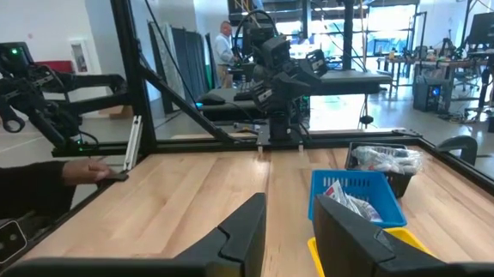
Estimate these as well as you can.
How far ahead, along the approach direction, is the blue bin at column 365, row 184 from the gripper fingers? 30.5 cm.
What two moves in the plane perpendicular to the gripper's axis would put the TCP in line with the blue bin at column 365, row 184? 14.4 cm to the right, 14.3 cm down.
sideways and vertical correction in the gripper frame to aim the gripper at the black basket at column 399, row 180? 20.6 cm to the right, 14.3 cm down.
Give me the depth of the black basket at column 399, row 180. 45.9 cm.
